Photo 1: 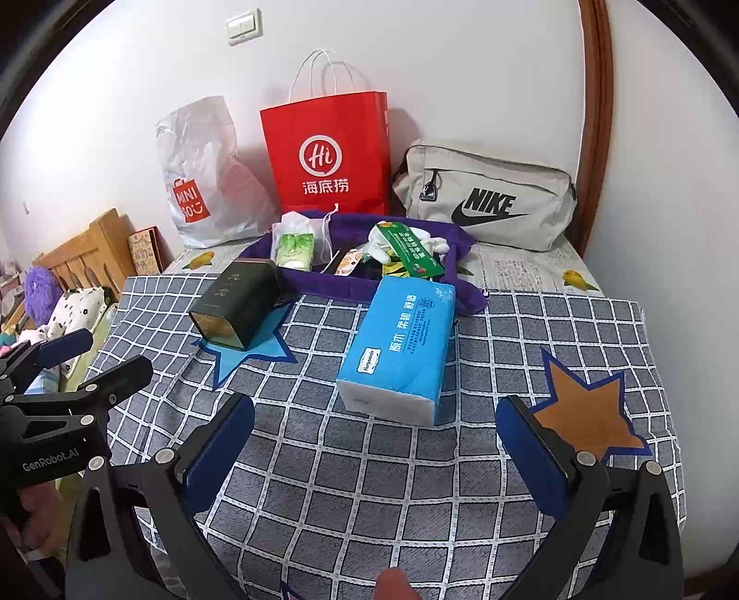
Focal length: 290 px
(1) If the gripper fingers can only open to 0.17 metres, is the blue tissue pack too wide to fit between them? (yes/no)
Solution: no
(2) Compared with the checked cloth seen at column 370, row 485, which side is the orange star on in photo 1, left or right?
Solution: right
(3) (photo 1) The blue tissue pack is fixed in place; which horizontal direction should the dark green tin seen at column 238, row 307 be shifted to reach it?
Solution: right
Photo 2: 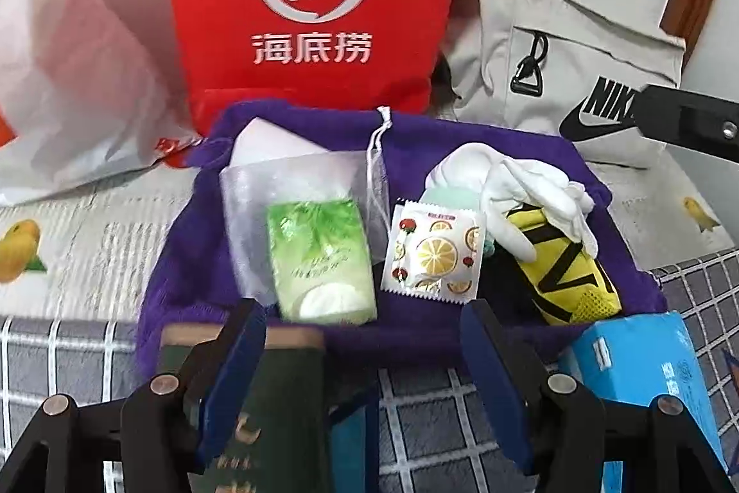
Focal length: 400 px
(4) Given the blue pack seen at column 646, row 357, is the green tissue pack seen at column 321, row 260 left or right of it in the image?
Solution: left
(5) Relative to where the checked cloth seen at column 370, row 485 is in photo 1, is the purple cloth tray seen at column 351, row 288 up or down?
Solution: up
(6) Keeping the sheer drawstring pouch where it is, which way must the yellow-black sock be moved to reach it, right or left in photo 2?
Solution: left
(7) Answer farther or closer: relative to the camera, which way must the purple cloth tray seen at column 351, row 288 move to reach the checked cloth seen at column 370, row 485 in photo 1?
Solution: closer
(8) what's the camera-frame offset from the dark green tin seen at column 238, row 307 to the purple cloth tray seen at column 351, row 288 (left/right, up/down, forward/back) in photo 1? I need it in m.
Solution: 0.135 right, then 0.025 up, then 0.058 forward
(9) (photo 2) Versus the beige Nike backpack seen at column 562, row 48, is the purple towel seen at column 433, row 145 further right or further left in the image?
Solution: left
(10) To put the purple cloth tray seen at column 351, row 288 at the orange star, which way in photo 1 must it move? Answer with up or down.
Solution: down
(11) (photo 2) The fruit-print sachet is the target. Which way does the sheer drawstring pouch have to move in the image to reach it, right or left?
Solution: right
